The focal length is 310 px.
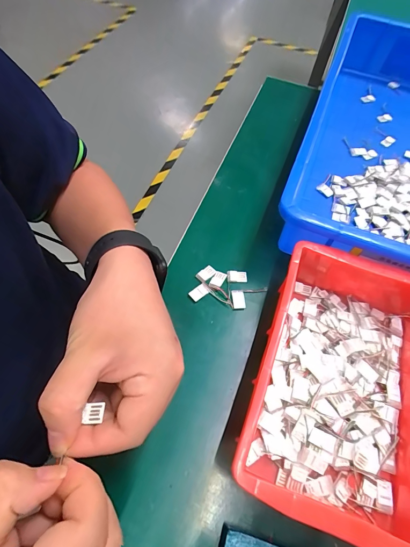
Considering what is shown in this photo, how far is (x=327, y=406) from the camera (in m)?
0.25

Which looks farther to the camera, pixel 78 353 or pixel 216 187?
pixel 216 187

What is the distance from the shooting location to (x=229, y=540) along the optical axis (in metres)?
0.20

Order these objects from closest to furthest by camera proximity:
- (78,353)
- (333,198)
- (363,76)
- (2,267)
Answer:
(78,353), (2,267), (333,198), (363,76)

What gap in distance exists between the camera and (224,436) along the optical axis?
0.25 meters

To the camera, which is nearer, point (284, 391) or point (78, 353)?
point (78, 353)

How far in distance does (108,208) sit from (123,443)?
203mm

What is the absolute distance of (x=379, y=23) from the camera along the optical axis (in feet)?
1.36

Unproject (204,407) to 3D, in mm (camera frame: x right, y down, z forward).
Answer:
(-1, 112, 260)

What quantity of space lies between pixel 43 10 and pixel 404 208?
195.9 centimetres

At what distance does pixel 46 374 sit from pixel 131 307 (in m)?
0.18

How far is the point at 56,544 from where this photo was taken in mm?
130

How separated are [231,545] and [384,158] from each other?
0.44m

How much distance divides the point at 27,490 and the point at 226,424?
153 mm

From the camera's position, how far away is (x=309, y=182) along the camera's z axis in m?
0.39

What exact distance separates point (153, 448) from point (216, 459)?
0.05 m

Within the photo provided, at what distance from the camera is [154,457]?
240 millimetres

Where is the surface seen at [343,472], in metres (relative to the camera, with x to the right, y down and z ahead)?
(0.104, 0.150, 0.231)

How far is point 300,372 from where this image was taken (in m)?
0.26

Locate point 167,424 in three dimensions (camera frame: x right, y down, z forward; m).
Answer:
(-0.031, 0.123, 0.251)

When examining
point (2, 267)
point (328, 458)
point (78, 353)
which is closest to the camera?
point (78, 353)

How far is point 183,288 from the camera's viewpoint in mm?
307

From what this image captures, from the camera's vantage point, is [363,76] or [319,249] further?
[363,76]
